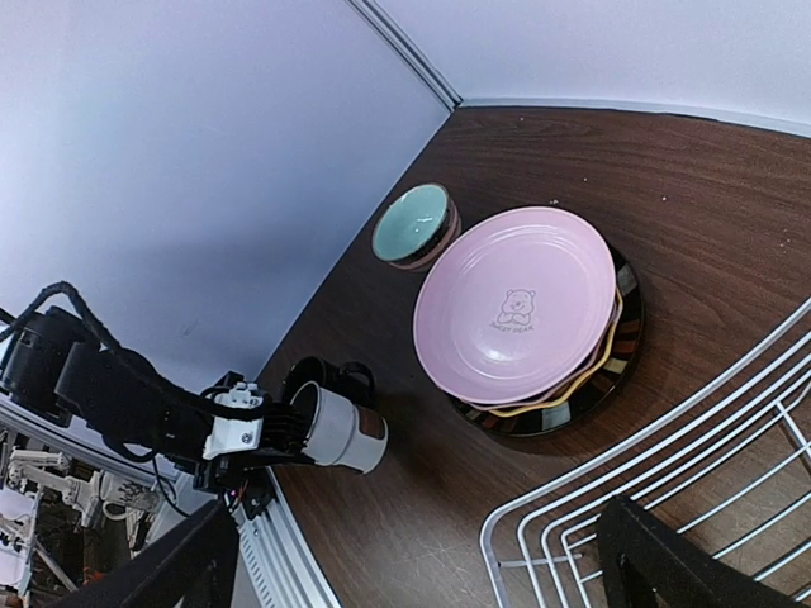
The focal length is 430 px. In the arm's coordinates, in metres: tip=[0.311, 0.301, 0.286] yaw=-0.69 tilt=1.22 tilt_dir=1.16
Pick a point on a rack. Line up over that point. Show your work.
Rack: at (719, 468)
Where the gripper would land: (638, 557)
Gap right in the picture ≈ 0.077 m
Gap up in the picture ≈ 0.048 m
Picture right, in the arm's axes = (cos(yaw), sin(yaw)) = (cos(-0.69), sin(-0.69)) = (0.771, -0.637)
Picture up, in the arm's axes = (-sin(yaw), cos(yaw)) = (0.637, 0.771)
Move = gap right × picture right + gap up × picture up = 0.077 × (0.771, -0.637) + 0.048 × (0.637, 0.771) = (0.090, -0.012) m
Goal = tip + move = (0.311, 0.301) + (0.090, -0.012) = (0.401, 0.289) m
Length of the move = √(0.090² + (-0.012)²) = 0.091 m
Lined up to begin with (within 0.02 m)? 0.091 ≥ 0.02, so no
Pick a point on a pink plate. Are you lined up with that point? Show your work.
Pink plate: at (516, 300)
Where the gripper would land: (638, 557)
Gap right in the picture ≈ -0.043 m
Gap up in the picture ≈ 0.239 m
Picture right, in the arm's axes = (cos(yaw), sin(yaw)) = (cos(-0.69), sin(-0.69)) = (0.771, -0.637)
Picture up, in the arm's axes = (-sin(yaw), cos(yaw)) = (0.637, 0.771)
Move = gap right × picture right + gap up × picture up = -0.043 × (0.771, -0.637) + 0.239 × (0.637, 0.771) = (0.119, 0.212) m
Goal = tip + move = (0.311, 0.301) + (0.119, 0.212) = (0.430, 0.513) m
Length of the move = √(0.119² + 0.212²) = 0.243 m
Lined up (within 0.02 m)? 0.243 ≥ 0.02, so no
